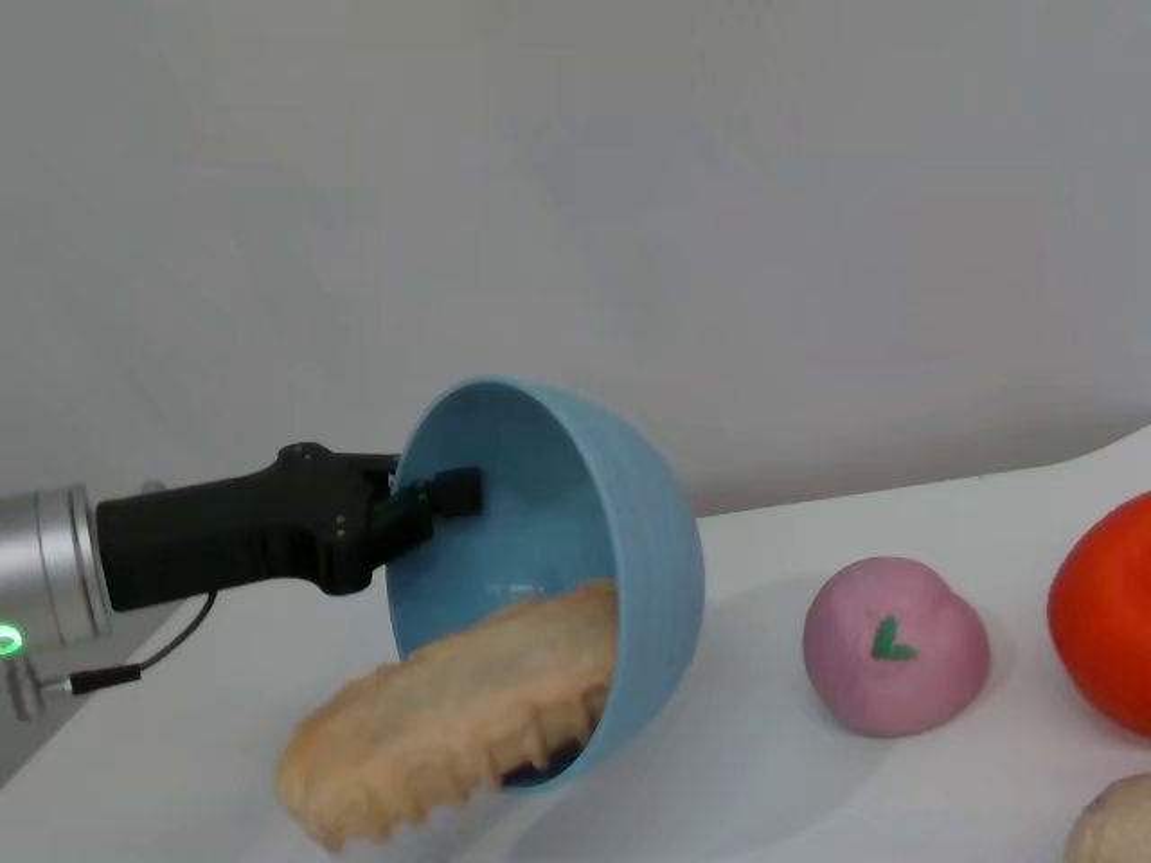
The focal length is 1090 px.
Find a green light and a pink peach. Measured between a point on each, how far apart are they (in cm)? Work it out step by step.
Green light: at (9, 637), depth ≈ 38.3 cm
Pink peach: at (896, 648), depth ≈ 38.0 cm
Difference across the image ≈ 30.8 cm
Depth difference = 38.3 - 38.0 = 0.3 cm
Straight-line distance = √(difference across the image² + depth difference²) = √(30.8² + 0.3²) = 30.8 cm
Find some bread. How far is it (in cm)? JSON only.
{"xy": [490, 700], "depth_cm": 35.9}
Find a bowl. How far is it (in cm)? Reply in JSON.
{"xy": [585, 504], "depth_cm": 43.6}
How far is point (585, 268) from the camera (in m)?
0.56
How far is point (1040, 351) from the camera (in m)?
0.48
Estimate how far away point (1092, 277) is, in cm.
45.5
